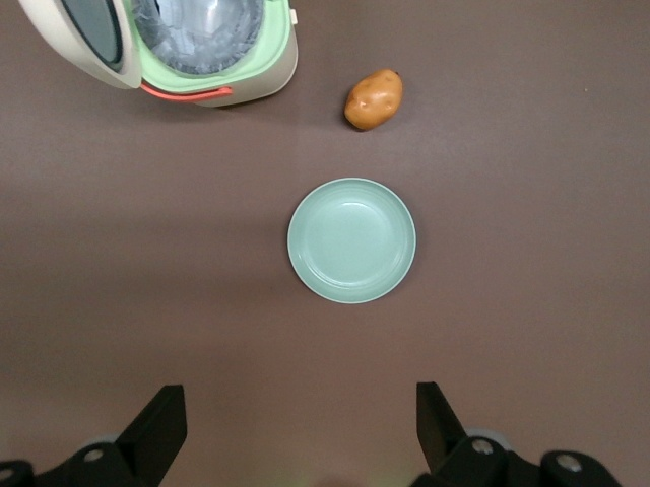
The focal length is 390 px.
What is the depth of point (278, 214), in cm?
62.9
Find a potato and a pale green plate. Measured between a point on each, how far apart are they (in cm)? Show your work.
Potato: pixel (375, 98), depth ≈ 54.1 cm
Pale green plate: pixel (352, 240), depth ≈ 62.3 cm
Gap in the image plane ≈ 19.8 cm
Depth gap = 62.3 − 54.1 = 8.2 cm
Straight-line distance = √(gap in the image plane² + depth gap²) = √(19.8² + 8.2²) = 21.4 cm
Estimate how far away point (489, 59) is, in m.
0.579
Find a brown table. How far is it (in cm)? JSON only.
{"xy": [529, 305], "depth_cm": 64.8}
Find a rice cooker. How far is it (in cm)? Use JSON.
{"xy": [168, 52], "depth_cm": 41.9}
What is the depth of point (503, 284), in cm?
64.2
